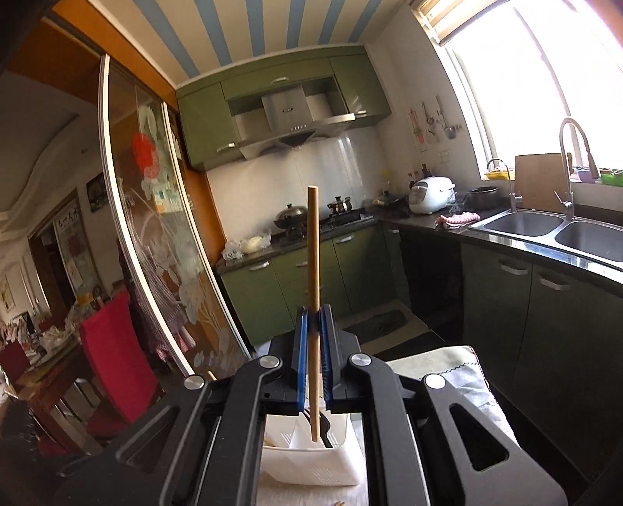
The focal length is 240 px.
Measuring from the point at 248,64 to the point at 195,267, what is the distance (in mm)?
1708

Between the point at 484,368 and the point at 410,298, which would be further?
the point at 410,298

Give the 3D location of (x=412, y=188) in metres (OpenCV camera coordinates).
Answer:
(0.678, -0.448, 1.431)

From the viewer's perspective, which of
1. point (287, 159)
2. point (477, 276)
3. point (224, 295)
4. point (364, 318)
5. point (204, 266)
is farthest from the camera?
point (287, 159)

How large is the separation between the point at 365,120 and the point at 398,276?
139.2 cm

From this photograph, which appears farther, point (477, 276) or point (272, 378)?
point (477, 276)

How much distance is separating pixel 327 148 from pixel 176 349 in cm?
205.2

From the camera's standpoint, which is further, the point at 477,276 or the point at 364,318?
the point at 364,318

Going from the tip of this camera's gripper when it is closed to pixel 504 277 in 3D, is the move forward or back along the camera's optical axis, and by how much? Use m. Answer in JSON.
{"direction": "forward", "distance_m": 0.529}

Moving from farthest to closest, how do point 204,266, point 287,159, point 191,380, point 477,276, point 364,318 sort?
1. point 287,159
2. point 364,318
3. point 204,266
4. point 477,276
5. point 191,380

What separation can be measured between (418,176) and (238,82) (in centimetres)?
170.5

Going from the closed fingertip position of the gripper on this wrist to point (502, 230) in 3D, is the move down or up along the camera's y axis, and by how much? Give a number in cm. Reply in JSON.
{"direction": "up", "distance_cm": 15.2}

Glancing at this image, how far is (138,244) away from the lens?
83.0 centimetres

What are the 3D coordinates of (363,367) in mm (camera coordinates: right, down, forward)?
(18, 37, 72)

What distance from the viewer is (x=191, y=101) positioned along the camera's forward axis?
1.517 m

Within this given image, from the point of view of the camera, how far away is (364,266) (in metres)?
1.826

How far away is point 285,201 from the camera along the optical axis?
7.129 feet

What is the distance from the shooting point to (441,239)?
1038 mm

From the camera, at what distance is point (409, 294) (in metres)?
1.642

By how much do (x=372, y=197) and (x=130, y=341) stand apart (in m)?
2.278

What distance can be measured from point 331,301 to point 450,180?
1313mm

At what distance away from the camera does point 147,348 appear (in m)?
1.171

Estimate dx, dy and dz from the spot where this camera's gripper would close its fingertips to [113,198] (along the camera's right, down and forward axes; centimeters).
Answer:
(-75.4, -26.1, 54.5)

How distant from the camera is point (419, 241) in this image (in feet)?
4.118

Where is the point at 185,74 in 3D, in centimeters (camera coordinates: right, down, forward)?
(-100.7, -148.6, 132.3)

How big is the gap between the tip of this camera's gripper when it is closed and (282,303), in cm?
173.3

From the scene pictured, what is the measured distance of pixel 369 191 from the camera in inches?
88.43
